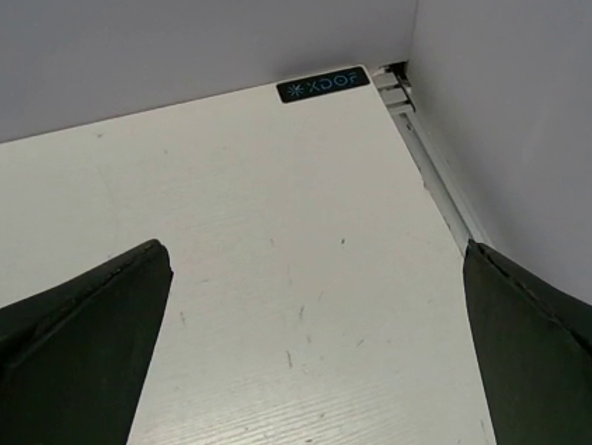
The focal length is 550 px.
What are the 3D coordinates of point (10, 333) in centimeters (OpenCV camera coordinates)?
(-4.3, 1.7, 8.7)

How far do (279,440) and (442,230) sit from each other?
0.811 ft

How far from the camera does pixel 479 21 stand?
1.633ft

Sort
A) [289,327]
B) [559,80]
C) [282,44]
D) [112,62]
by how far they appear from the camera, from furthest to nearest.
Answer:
[282,44]
[112,62]
[289,327]
[559,80]

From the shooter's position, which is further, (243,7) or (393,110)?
(393,110)

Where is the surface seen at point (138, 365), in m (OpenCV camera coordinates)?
(-0.036, 0.033, 0.131)

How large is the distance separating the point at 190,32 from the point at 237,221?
0.662 feet

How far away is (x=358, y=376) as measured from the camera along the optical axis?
1.549ft

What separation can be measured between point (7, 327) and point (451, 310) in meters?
0.45

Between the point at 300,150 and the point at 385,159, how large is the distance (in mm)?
93

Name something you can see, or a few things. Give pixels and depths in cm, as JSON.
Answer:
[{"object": "black label", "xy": [324, 84], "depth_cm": 65.3}]

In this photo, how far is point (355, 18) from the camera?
24.03 inches

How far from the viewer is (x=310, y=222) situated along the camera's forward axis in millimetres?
555

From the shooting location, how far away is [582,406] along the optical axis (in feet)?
0.26

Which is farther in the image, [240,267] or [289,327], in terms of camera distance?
[240,267]

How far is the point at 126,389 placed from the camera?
12.5 centimetres

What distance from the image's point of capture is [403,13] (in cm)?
62.0

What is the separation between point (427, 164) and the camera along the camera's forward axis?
0.60 metres
